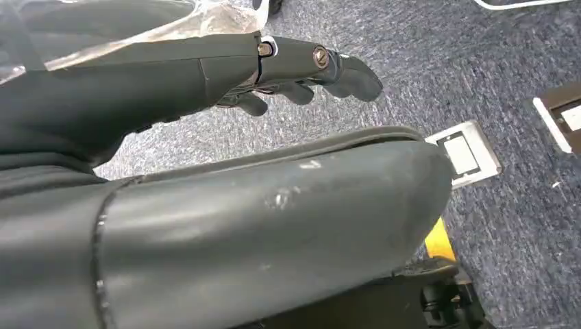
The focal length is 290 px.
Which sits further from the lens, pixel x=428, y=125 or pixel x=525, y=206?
pixel x=428, y=125

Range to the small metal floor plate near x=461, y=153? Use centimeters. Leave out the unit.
61.2

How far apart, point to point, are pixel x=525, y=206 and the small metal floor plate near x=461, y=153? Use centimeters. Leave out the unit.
14.9

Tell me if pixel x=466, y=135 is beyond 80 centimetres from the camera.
No.

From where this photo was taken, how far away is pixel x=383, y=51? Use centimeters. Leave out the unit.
77.1

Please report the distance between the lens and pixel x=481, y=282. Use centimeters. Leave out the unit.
54.2

